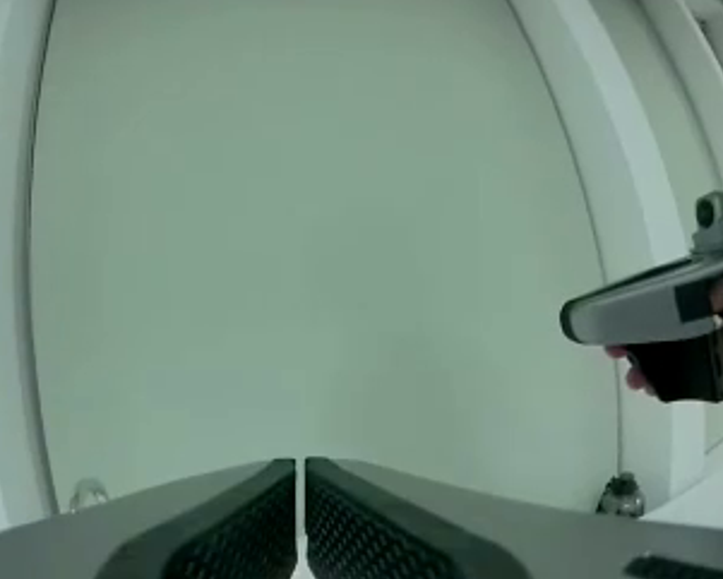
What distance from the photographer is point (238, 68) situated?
2.646 feet

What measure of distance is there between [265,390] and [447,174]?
689mm

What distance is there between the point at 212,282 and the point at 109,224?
0.914 ft

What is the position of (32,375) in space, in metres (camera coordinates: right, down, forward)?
(-0.711, 0.195, 0.586)

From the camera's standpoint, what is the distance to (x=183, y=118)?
0.754 metres

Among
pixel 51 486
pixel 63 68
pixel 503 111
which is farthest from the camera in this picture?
pixel 503 111

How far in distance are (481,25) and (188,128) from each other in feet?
3.290

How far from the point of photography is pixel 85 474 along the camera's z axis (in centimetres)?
59.3

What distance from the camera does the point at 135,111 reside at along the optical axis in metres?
0.725

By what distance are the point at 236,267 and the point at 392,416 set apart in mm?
478

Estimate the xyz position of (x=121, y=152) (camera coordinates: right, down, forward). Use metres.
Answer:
(-0.555, -0.329, 0.705)

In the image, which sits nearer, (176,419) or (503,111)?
(176,419)

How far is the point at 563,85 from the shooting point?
1.041 meters

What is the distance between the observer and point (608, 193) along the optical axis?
990 mm

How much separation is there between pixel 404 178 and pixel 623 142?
66.5 cm

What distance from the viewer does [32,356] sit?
592mm

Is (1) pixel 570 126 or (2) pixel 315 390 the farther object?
(1) pixel 570 126

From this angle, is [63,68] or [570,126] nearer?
[63,68]

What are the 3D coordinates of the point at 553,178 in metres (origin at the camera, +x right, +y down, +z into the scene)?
(0.580, -0.326, 1.025)

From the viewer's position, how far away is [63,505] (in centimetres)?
56.3

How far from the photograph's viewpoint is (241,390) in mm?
713

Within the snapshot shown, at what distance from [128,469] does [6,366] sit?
34.1cm

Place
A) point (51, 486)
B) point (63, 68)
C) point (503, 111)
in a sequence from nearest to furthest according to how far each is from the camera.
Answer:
point (51, 486), point (63, 68), point (503, 111)
